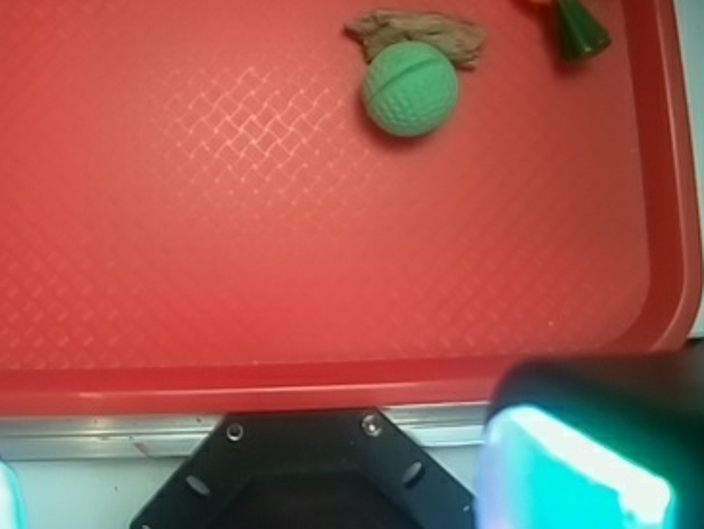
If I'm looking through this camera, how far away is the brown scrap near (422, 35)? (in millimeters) 291 mm.
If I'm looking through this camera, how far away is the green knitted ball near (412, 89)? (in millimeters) 267 mm.
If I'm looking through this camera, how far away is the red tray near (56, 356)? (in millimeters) 274 mm.
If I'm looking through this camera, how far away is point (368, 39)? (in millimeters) 295 mm.
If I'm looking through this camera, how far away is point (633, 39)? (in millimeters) 324 mm.
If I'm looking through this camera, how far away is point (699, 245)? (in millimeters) 315 mm.
